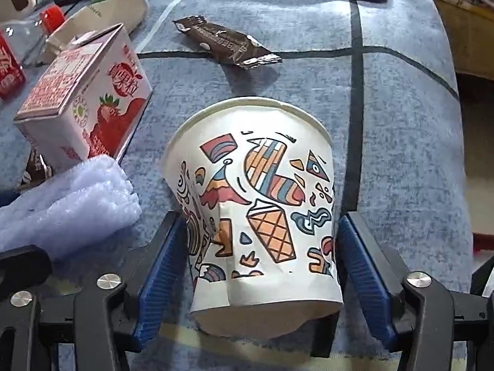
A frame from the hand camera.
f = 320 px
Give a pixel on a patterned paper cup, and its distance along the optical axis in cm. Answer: (262,200), 9 cm
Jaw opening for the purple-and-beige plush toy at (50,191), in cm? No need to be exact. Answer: I don't see a purple-and-beige plush toy.
